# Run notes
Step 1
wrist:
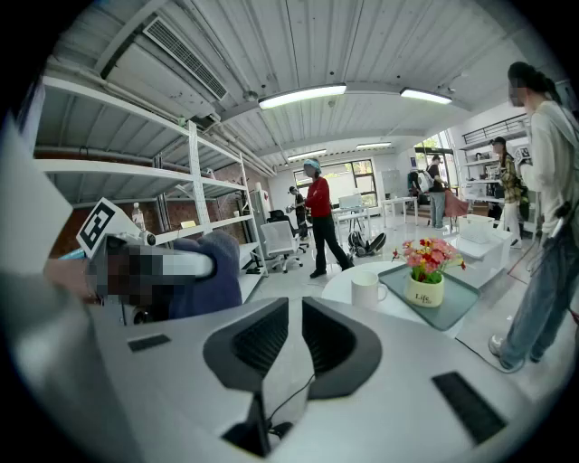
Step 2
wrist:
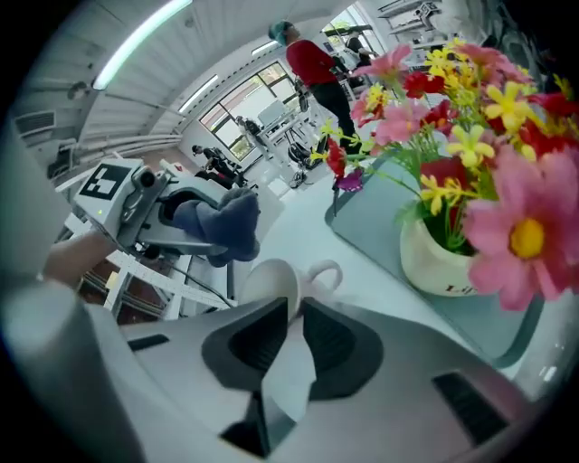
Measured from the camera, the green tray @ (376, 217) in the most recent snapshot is 0.20 m away.
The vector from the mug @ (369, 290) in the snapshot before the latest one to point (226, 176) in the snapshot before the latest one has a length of 2.78 m.
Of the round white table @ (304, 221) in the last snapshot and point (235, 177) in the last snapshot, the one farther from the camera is point (235, 177) in the last snapshot.
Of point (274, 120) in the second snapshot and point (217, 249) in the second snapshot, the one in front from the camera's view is point (217, 249) in the second snapshot.
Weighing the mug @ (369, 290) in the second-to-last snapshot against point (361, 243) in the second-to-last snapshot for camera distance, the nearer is the mug @ (369, 290) in the second-to-last snapshot.
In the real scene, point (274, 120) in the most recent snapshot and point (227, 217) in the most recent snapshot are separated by 2.48 m, point to point.
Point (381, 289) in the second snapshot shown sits 0.14 m from the camera.
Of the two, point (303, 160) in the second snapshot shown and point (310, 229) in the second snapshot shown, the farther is point (303, 160) in the second snapshot shown.
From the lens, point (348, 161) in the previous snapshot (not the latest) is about 4.44 m away.
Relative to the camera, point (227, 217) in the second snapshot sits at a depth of 0.11 m.
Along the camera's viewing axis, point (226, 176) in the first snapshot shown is 2.37 m out.
